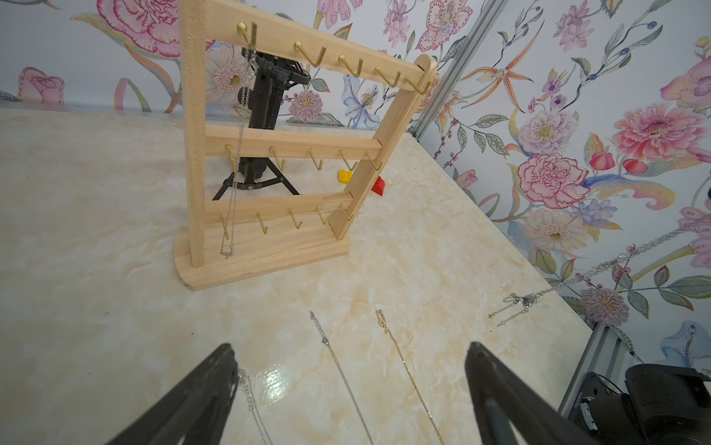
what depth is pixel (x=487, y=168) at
0.787 meters
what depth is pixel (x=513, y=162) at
0.728 meters
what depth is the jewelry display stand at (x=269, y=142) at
0.239 meters
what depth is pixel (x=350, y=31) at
0.563 meters
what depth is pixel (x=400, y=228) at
0.530 meters
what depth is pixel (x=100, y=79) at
0.404 meters
